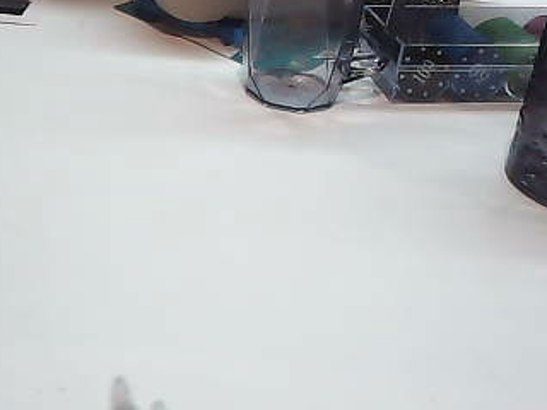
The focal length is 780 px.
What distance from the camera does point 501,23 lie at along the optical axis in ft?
1.842

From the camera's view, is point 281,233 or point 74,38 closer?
point 281,233

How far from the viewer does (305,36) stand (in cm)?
47.8

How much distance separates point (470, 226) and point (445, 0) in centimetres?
26.6

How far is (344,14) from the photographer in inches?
18.75

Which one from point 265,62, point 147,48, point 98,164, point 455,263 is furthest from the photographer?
point 147,48

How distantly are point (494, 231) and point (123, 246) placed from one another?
0.630 ft

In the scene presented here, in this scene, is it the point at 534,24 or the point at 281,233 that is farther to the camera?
the point at 534,24

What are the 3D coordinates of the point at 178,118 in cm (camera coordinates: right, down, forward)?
(-5.9, -5.3, 47.7)

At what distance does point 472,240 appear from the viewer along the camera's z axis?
0.409 metres

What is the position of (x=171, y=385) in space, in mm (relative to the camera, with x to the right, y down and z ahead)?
(-39, 69, 306)

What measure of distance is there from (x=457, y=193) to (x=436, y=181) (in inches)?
0.55

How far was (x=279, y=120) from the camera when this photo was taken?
0.490 meters

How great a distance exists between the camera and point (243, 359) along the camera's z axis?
32.1 cm

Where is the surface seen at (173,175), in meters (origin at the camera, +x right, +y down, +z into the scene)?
(-0.055, -0.016, 0.424)

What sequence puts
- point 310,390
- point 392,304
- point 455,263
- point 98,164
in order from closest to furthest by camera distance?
point 310,390 → point 392,304 → point 455,263 → point 98,164

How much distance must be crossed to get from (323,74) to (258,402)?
0.251 m

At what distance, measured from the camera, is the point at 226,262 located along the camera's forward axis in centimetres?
36.9

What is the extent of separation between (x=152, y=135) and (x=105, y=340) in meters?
0.167

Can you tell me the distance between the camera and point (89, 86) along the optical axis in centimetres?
49.8

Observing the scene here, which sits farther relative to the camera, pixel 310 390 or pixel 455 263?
pixel 455 263

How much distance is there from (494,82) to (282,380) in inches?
12.22

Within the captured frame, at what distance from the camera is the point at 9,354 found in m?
0.307
